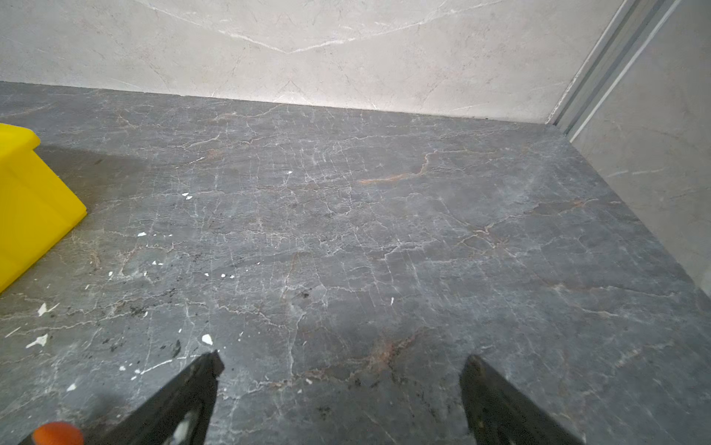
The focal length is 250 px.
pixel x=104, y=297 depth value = 18.5 cm
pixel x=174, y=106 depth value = 37.5 cm
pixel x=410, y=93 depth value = 39.3 cm
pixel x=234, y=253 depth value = 21.5 cm
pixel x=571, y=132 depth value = 38.6 cm
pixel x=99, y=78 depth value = 40.6 cm
